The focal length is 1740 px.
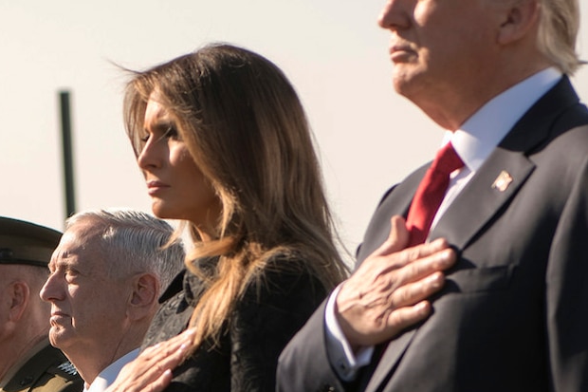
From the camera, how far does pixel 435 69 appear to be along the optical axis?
10.4 ft

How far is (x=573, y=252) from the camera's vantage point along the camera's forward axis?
110 inches

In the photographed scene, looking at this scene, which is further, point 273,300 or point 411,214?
point 273,300

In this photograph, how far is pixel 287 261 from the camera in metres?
3.91

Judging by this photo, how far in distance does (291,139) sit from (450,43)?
107cm

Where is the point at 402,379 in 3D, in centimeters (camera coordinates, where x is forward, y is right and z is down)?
(295, 18, 31)

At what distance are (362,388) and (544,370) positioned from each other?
378 millimetres

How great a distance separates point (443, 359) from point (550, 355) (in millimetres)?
188

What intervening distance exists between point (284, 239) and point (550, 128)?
1122mm

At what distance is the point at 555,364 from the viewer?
277 cm

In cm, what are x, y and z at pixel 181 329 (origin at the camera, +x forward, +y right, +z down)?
(403, -26, 31)

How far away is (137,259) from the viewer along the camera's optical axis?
5152mm

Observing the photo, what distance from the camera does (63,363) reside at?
594 centimetres

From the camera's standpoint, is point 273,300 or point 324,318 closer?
point 324,318

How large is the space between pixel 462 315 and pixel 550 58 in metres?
0.56

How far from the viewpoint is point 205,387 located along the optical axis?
151 inches

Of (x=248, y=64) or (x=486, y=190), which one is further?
(x=248, y=64)

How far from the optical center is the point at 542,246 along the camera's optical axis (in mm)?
2866

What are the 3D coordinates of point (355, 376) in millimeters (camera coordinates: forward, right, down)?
(3122, 110, 324)

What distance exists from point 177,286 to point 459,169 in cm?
123

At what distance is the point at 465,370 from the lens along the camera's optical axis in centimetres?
286
